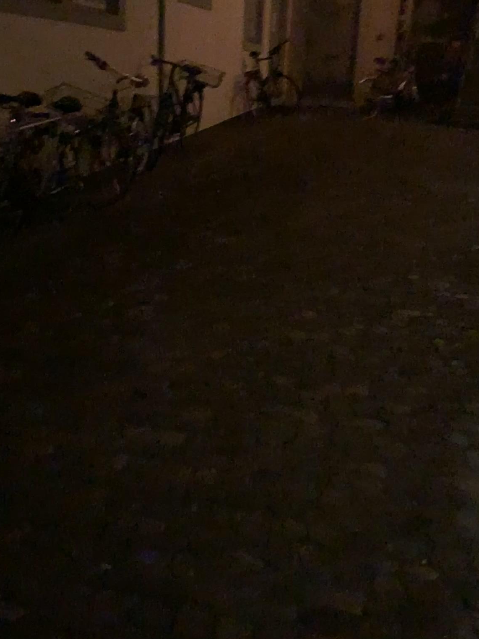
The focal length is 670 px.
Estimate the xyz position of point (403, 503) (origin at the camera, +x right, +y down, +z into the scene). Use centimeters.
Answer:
(51, 57, 211)

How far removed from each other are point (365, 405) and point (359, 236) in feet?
7.73

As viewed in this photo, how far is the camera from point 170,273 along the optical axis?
406cm

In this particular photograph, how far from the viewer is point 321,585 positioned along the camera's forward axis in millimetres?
1809

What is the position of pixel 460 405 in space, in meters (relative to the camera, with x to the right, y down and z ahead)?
(0.87, 0.34, 2.64)

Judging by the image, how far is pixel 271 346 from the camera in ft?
10.3

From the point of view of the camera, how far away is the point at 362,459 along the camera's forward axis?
7.63 ft

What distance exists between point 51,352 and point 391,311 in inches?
67.6

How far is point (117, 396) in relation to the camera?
8.97 ft

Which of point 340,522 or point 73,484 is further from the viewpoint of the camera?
point 73,484

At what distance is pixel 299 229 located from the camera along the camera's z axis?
4.92 m

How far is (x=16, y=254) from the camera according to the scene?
438 centimetres

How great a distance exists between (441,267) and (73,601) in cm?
308

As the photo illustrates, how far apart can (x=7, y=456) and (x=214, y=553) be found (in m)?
0.89

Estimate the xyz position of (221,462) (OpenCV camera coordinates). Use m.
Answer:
(-0.06, 0.49, 2.33)

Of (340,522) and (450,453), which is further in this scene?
(450,453)

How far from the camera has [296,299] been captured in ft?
12.0

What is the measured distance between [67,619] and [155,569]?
0.26 metres

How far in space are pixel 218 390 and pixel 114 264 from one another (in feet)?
5.67

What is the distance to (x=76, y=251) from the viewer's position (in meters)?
4.43
